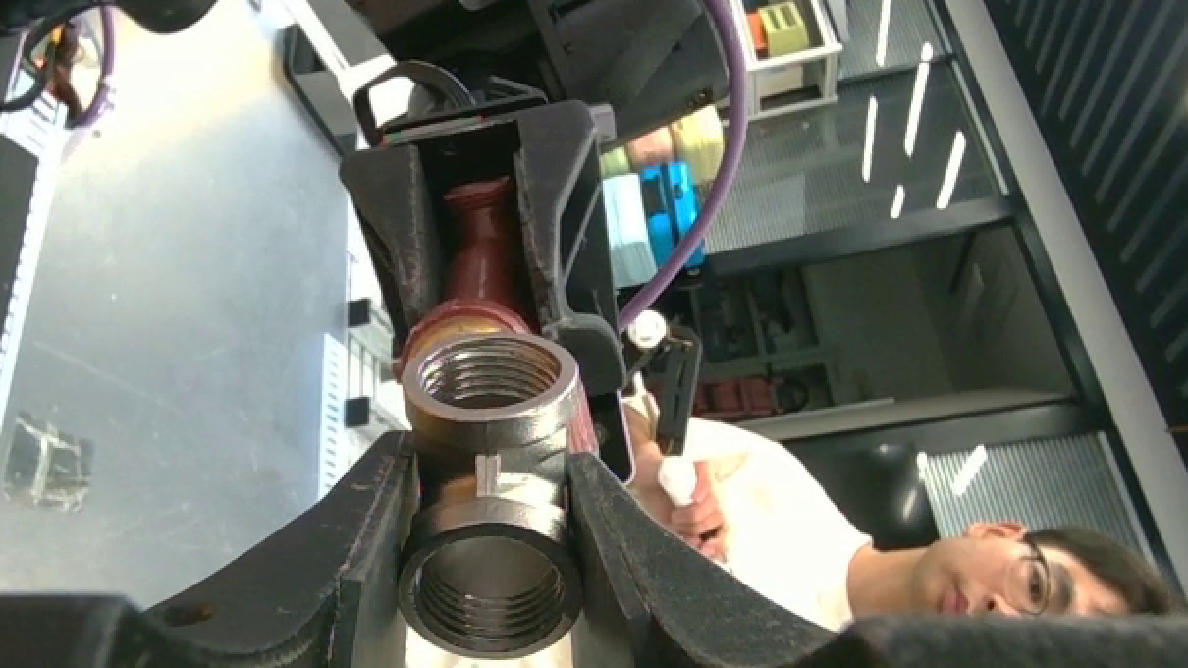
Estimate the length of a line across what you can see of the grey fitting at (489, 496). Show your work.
Physical size ≈ 4.8 cm
Edge pixels: (489, 334), (489, 657)
Size in pixels = 657 - 334 = 323 px
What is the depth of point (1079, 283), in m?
3.618
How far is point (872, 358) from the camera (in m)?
4.193
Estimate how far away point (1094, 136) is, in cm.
357.0
